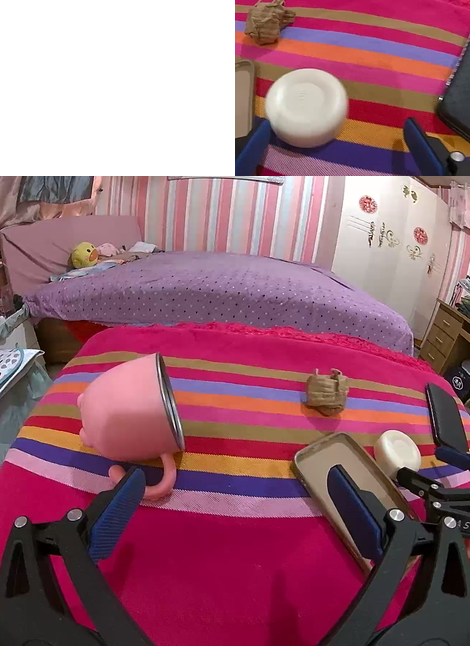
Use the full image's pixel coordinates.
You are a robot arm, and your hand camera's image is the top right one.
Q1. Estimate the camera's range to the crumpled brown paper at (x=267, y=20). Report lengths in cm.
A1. 16.3 cm

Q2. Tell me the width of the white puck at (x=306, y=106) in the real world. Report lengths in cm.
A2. 5.6 cm

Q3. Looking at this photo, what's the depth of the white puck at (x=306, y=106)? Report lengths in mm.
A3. 110 mm

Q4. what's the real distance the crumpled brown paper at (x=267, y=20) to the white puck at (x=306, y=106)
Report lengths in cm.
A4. 9.8 cm

